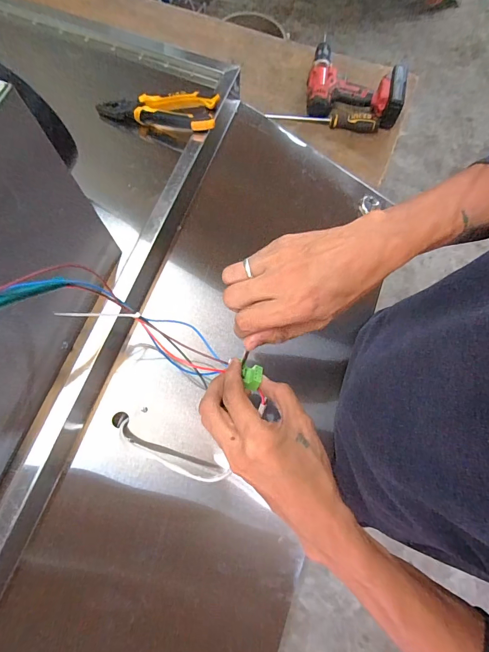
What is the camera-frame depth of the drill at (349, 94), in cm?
77.0
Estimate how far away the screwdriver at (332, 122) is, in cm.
77.6
